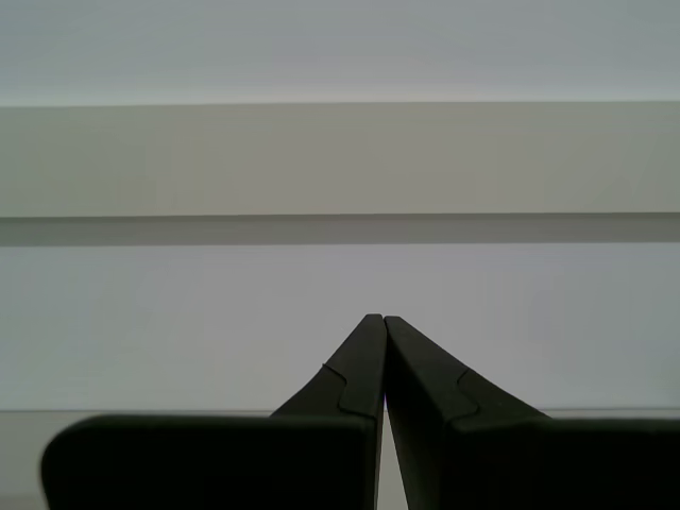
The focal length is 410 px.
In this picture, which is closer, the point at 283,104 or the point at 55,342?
the point at 283,104

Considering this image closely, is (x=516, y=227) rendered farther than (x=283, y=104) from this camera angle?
Yes

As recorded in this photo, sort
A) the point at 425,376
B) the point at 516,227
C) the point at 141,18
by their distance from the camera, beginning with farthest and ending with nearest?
the point at 516,227
the point at 141,18
the point at 425,376

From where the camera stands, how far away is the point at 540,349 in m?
0.575

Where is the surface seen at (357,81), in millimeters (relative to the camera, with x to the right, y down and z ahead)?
(11, -185, 431)

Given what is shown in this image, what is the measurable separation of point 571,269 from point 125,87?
0.577m

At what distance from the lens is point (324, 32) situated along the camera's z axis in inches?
16.47

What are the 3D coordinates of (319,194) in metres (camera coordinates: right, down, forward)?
(-0.031, -0.069, 0.459)

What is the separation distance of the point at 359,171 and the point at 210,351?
13.07 inches

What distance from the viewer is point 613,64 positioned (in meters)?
0.428

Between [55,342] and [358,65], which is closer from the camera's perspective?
[358,65]

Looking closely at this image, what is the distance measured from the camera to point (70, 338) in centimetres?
57.3

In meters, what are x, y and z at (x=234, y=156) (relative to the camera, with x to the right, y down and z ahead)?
(-0.121, -0.108, 0.442)

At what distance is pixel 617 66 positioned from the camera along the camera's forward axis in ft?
1.406

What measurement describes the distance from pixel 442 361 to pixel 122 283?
574 mm

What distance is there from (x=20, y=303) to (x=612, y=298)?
0.807m

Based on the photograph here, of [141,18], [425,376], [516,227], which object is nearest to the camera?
[425,376]

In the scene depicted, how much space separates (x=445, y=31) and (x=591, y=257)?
1.125ft

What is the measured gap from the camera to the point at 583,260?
54.1cm

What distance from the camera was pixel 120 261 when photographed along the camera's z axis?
545 mm

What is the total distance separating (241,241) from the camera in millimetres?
538

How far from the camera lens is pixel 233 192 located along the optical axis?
1.500 ft

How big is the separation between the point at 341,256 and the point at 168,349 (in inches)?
11.00
